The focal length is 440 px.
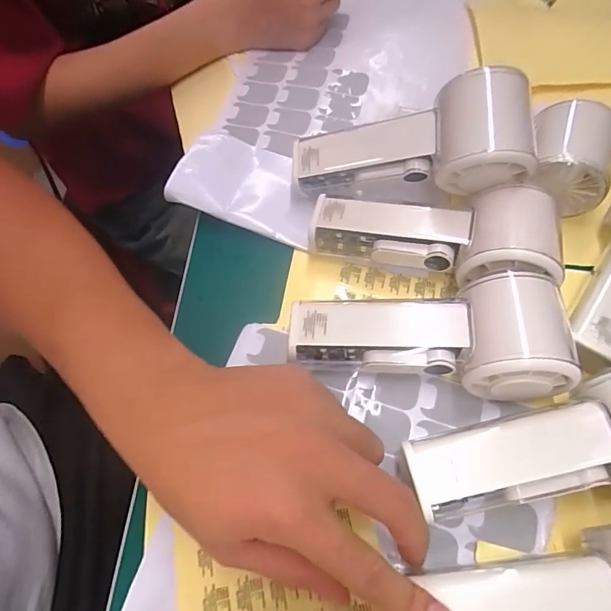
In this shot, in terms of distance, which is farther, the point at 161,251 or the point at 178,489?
the point at 161,251

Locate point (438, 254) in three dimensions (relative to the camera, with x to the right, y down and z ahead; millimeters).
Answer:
(83, -31, 276)

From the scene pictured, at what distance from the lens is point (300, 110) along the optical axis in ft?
1.216

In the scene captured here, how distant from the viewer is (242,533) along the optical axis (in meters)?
0.180

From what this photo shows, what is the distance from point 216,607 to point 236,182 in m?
0.266

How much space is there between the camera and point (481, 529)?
0.233m

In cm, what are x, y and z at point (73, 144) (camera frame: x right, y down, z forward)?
(-26.4, -18.3, 50.4)

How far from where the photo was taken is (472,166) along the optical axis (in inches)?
10.19

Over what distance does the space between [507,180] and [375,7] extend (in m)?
0.255

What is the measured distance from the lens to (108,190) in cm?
54.8

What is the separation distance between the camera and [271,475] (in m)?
0.177

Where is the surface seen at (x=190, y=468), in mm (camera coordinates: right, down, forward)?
(-48, 68, 184)

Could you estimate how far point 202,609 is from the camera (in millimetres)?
220

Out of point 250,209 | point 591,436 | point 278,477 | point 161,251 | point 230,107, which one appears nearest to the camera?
point 278,477

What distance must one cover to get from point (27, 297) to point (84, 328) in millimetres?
36

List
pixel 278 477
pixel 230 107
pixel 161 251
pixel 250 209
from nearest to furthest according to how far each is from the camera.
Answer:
1. pixel 278 477
2. pixel 250 209
3. pixel 230 107
4. pixel 161 251

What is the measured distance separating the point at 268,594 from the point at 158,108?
1.466 ft

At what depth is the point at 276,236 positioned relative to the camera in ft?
1.032

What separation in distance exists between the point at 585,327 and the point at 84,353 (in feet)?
0.891

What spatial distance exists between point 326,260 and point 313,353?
0.261ft

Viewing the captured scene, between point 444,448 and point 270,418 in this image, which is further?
point 444,448

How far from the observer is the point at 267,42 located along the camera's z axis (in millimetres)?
398

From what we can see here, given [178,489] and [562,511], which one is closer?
[178,489]
